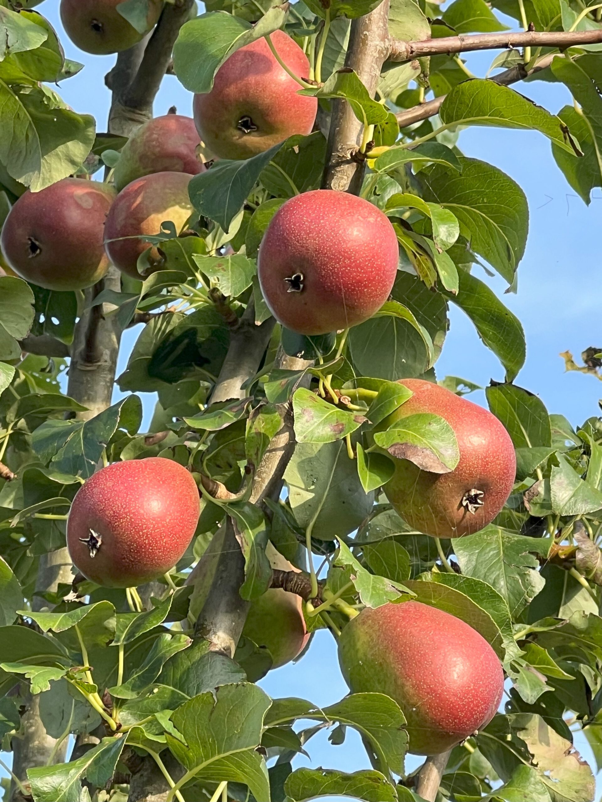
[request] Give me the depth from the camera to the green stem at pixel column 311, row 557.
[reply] 72.9 centimetres
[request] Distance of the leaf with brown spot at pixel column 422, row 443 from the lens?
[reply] 67.7 centimetres
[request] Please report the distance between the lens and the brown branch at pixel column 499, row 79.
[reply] 85.4 centimetres
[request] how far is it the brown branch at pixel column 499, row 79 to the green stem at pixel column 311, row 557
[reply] 31.6 centimetres
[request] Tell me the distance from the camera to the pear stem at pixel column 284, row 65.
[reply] 73.3 centimetres
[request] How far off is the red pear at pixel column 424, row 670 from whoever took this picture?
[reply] 67.9 centimetres
